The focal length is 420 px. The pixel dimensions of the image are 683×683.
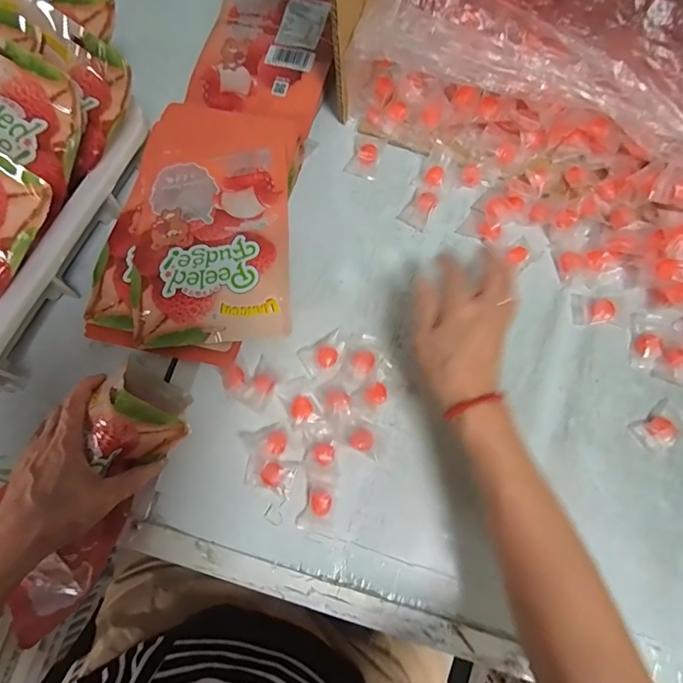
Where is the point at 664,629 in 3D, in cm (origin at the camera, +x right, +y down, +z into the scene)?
(27.4, 24.4, 35.0)

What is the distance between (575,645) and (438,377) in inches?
7.24

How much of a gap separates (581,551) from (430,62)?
1.314 feet

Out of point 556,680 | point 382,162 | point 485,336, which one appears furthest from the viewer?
point 382,162

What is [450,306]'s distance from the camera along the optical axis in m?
0.345

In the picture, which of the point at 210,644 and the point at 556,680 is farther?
the point at 210,644

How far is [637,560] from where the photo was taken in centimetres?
36.8

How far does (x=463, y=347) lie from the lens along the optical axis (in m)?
0.330

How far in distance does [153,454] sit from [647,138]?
52.1 centimetres

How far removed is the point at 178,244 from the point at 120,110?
0.434 feet

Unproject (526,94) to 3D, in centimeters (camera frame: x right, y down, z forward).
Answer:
(16.5, -21.9, 37.7)

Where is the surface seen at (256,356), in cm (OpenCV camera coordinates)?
(-8.5, 1.5, 42.1)

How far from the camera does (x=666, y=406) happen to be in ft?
1.310

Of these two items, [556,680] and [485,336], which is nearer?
[556,680]

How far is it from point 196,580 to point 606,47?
2.081ft

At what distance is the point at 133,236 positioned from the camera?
0.433 metres

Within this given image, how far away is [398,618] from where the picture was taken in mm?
352

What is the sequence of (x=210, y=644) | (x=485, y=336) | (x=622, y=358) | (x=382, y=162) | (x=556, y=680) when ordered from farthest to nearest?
(x=382, y=162) → (x=622, y=358) → (x=210, y=644) → (x=485, y=336) → (x=556, y=680)

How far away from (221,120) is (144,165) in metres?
0.098

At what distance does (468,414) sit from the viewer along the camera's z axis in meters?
0.311

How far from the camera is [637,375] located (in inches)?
16.09

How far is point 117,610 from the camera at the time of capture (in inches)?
17.71
